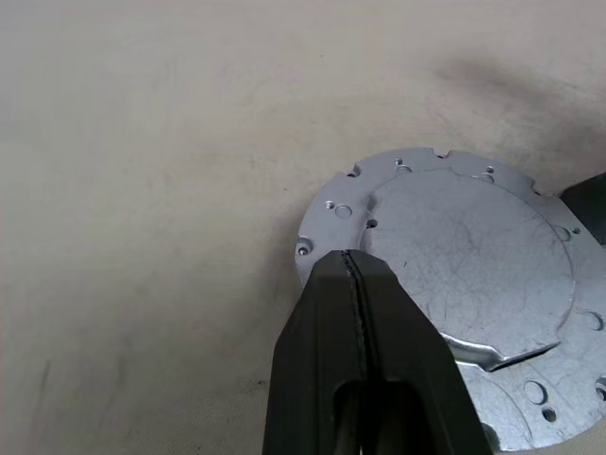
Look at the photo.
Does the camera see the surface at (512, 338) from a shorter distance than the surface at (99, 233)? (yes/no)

yes

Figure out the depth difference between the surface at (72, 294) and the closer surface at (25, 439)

0.9 inches

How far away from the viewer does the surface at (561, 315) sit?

3.8 inches

